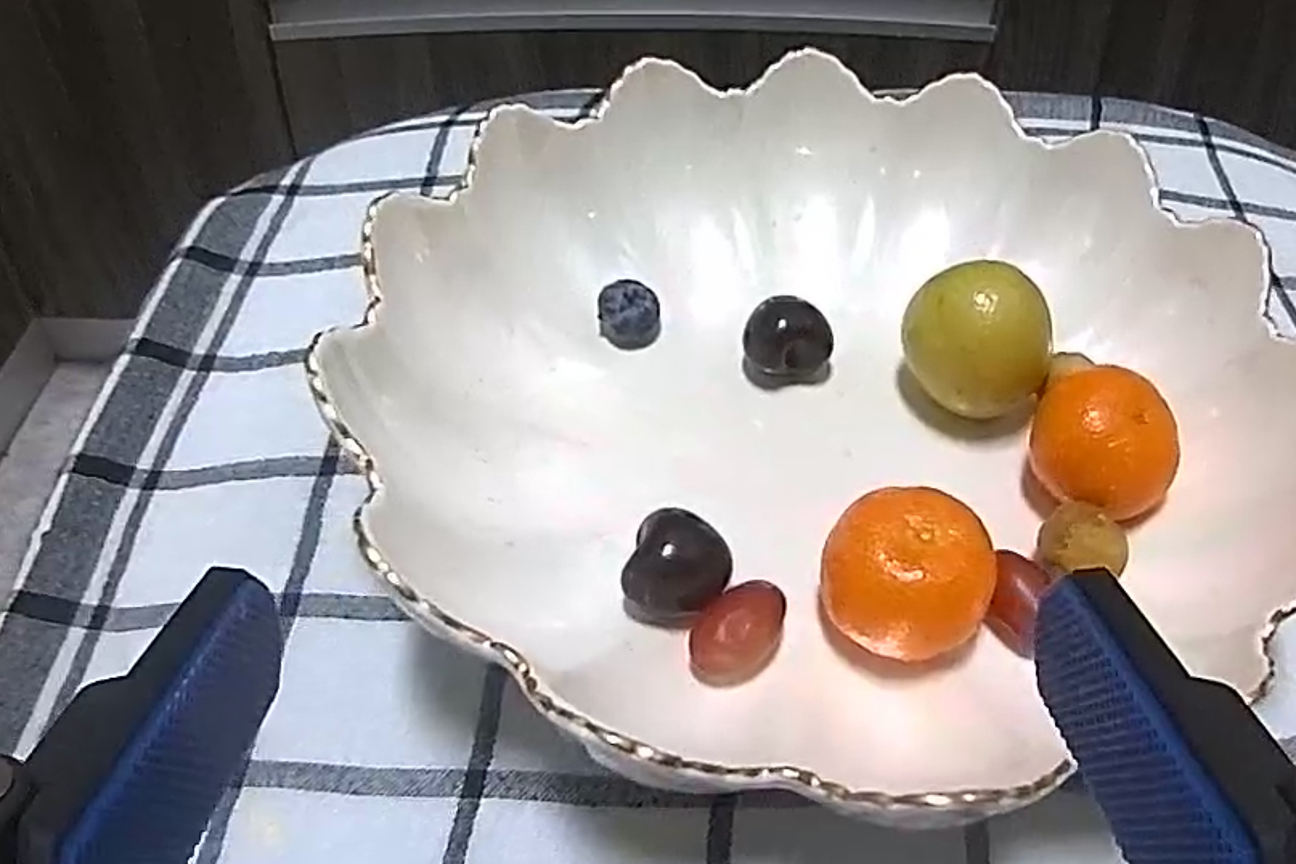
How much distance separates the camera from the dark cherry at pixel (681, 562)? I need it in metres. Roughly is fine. around 0.24 m
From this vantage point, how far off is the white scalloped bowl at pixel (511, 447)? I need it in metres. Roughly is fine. around 0.29 m
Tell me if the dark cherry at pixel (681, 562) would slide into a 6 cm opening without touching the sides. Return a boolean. true
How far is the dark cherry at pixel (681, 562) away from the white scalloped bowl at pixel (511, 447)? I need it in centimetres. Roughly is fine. around 7 cm
